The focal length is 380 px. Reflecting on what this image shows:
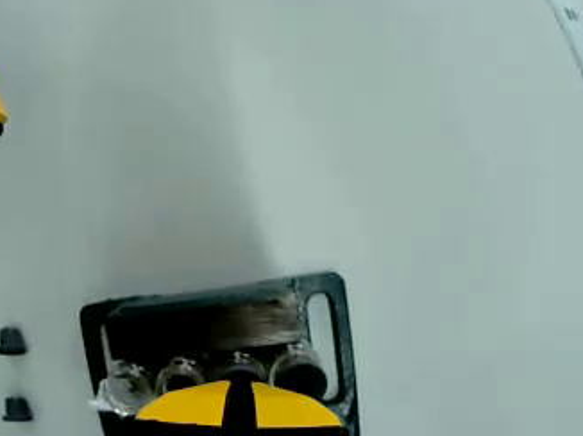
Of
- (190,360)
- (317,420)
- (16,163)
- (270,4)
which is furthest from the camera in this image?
(270,4)

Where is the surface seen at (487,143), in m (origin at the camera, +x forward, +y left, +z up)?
(0.216, -0.126, 0.045)

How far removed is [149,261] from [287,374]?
9.8 cm

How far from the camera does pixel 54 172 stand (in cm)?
18.1

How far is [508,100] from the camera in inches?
8.78

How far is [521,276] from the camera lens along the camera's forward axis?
211mm

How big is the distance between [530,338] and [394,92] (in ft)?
0.597

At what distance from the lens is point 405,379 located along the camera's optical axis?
0.194 m

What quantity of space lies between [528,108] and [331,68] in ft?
0.488

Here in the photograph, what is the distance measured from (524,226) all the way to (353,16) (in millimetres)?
172

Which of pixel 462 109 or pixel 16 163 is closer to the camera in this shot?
pixel 16 163

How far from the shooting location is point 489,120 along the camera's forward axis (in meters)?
0.219

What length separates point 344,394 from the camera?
184 millimetres

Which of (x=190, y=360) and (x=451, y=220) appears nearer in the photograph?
(x=190, y=360)

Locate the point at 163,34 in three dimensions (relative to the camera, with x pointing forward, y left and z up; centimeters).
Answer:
(19.7, 7.3, 11.0)

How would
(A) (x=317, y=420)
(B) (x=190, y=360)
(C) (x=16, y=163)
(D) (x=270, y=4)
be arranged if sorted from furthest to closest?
(D) (x=270, y=4) > (C) (x=16, y=163) > (B) (x=190, y=360) > (A) (x=317, y=420)

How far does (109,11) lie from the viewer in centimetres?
19.5

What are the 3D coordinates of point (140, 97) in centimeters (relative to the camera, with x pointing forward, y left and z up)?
(19.1, 8.3, 6.8)

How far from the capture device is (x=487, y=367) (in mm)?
202

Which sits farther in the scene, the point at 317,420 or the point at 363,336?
the point at 363,336

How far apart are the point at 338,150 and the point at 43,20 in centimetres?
21.2

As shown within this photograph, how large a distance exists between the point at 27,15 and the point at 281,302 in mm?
251

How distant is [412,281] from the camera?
200 mm
